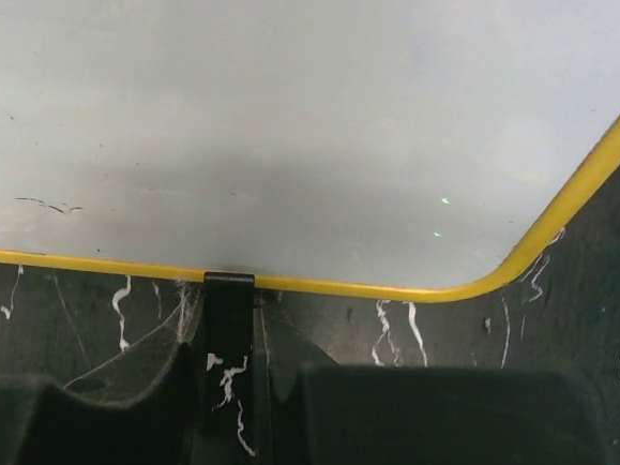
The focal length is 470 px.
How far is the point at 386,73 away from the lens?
0.262 ft

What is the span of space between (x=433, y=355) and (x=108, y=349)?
0.114 m

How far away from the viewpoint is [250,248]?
0.374ft

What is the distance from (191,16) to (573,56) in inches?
2.37

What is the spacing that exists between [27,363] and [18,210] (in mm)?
76

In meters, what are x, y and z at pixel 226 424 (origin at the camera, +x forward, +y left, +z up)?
(0.159, 0.030, -0.068)

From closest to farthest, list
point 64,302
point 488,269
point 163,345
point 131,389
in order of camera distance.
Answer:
point 131,389 < point 163,345 < point 488,269 < point 64,302

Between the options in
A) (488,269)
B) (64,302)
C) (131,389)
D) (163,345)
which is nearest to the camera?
(131,389)

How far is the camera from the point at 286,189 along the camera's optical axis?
100mm

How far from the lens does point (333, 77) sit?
0.263 ft

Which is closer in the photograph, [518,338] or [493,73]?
[493,73]

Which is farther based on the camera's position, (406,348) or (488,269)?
(406,348)

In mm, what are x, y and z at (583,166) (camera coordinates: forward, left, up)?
(95, -52, 13)

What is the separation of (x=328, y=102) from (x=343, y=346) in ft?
0.333

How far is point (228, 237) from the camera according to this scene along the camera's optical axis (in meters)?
0.111

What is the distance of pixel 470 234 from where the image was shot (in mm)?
110

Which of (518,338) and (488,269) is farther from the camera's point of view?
(518,338)

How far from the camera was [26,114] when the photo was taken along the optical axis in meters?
0.084

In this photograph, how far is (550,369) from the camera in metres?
0.171

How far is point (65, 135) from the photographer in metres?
0.088

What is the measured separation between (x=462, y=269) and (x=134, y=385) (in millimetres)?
83

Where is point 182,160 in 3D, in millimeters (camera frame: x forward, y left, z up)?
(93, 26, 15)
